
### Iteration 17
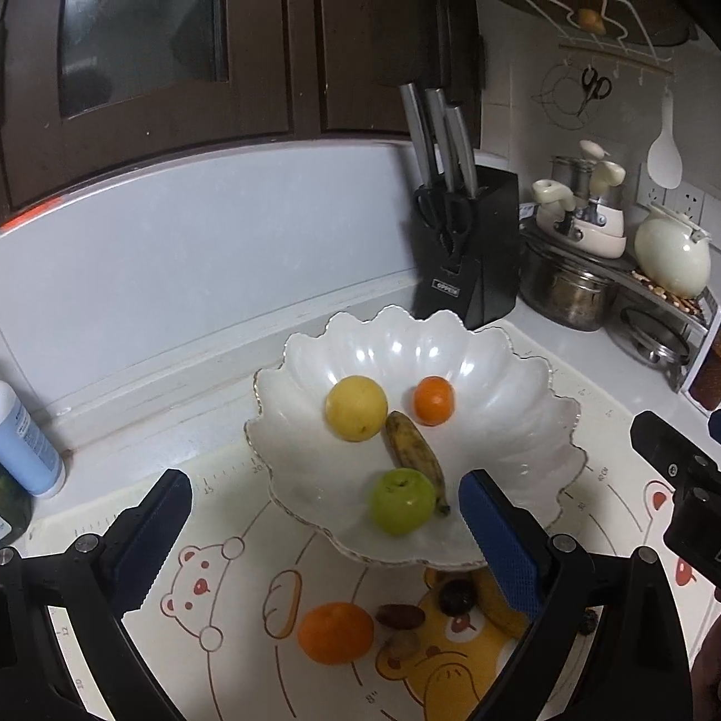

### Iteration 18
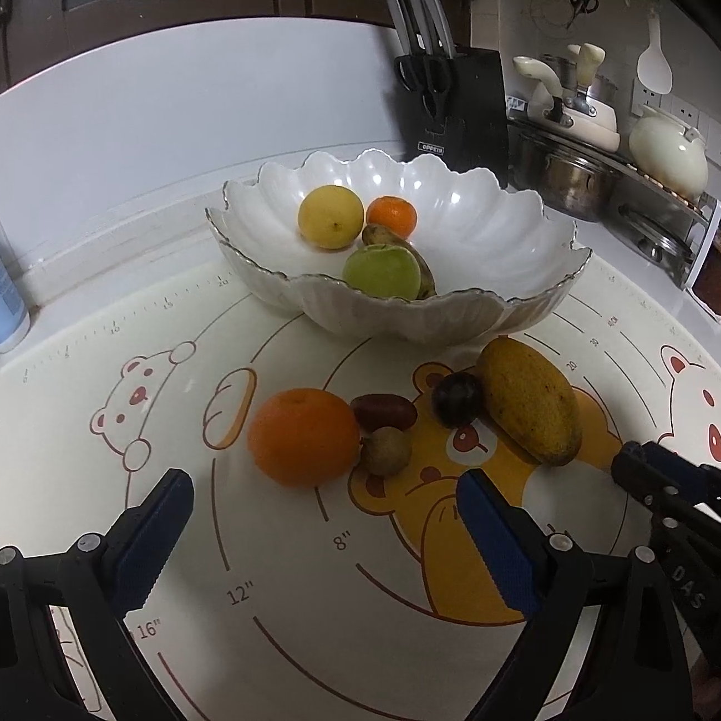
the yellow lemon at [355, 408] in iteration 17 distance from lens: 11.1 inches
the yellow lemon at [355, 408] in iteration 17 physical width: 2.2 inches
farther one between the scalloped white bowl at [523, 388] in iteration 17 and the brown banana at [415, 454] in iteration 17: the scalloped white bowl
